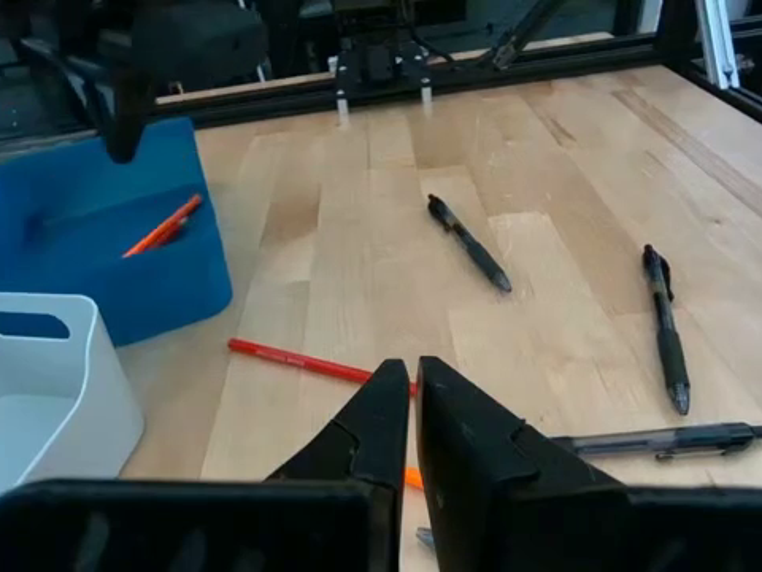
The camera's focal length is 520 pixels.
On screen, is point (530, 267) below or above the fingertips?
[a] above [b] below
[a] above
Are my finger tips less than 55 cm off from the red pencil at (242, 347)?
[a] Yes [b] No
[a] Yes
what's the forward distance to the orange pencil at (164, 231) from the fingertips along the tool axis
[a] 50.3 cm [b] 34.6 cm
[b] 34.6 cm
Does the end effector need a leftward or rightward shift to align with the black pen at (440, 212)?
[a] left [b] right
[b] right
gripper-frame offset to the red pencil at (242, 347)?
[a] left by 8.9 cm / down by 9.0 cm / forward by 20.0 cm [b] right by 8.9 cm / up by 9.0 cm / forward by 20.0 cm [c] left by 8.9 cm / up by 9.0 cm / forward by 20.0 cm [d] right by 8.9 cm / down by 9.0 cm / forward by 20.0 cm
[a] left by 8.9 cm / down by 9.0 cm / forward by 20.0 cm
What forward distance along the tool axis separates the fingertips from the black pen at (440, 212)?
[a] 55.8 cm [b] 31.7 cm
[b] 31.7 cm
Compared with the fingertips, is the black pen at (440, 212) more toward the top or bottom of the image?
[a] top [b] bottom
[a] top
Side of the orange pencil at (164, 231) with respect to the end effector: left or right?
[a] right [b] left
[b] left
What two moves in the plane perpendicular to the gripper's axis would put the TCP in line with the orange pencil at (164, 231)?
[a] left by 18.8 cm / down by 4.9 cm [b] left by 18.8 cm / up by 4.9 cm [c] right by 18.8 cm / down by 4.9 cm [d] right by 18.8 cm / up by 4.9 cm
[a] left by 18.8 cm / down by 4.9 cm
